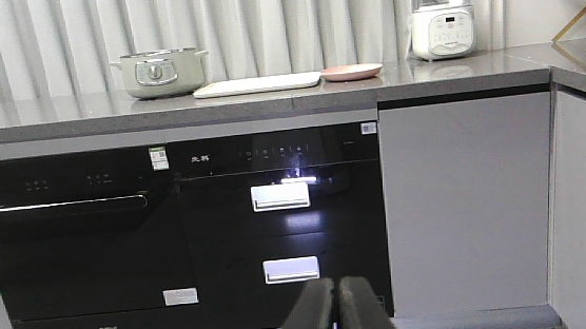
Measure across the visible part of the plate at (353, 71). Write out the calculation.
Real size ≈ 17.5 cm
Endpoints: (322, 75), (379, 69)
Apparent size = sqrt((379 - 322)^2 + (75 - 69)^2) = 57 px
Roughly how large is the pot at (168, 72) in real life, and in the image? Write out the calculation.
Real size ≈ 24.1 cm
Endpoints: (123, 78), (202, 68)
Apparent size = sqrt((202 - 123)^2 + (78 - 68)^2) = 80 px
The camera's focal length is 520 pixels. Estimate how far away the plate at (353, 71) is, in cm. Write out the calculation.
Depth = focal length * real size / apparent size = 520 * 17.5 / 57 = 159.6 cm
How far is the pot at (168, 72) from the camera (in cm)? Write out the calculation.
Depth = focal length * real size / apparent size = 520 * 24.1 / 80 = 156.7 cm
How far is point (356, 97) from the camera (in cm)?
139.6
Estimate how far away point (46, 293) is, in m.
1.595
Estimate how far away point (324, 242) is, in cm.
155.1
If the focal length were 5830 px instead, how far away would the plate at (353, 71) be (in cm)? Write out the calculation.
Depth = focal length * real size / apparent size = 5830 * 17.5 / 57 = 1789.9 cm
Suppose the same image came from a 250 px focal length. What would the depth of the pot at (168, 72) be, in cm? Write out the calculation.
Depth = focal length * real size / apparent size = 250 * 24.1 / 80 = 75.3 cm
